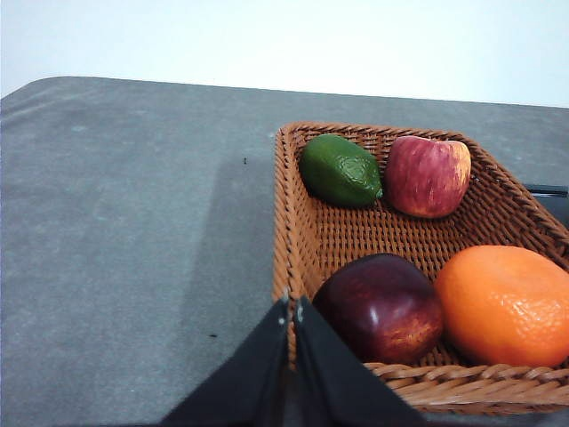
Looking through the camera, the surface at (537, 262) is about 23 cm away.
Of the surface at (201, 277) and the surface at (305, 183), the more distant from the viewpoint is the surface at (305, 183).
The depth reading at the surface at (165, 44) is 67 cm.
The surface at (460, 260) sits 24 cm from the camera.
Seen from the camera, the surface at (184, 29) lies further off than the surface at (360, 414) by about 59 cm.
